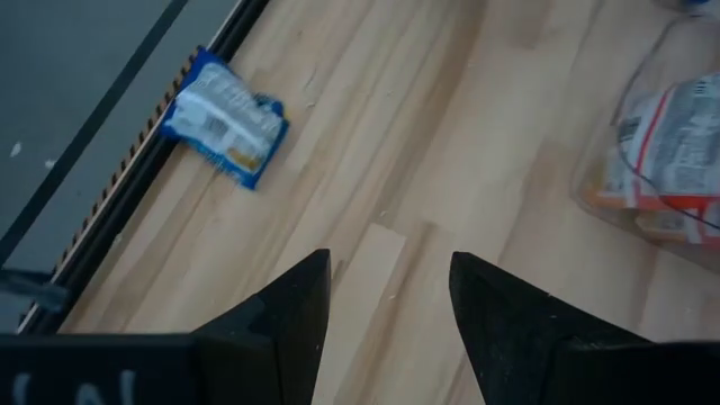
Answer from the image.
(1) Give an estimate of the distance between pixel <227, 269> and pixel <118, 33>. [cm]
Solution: Roughly 169.8 cm.
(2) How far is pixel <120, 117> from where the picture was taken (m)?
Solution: Close to 1.435 m.
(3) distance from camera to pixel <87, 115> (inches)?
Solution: The depth is 57.0 in.
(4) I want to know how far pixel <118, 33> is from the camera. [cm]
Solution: Depth: 156.1 cm.
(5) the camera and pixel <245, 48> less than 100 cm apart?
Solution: Yes
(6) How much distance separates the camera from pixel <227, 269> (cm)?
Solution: I'd estimate 38.5 cm.
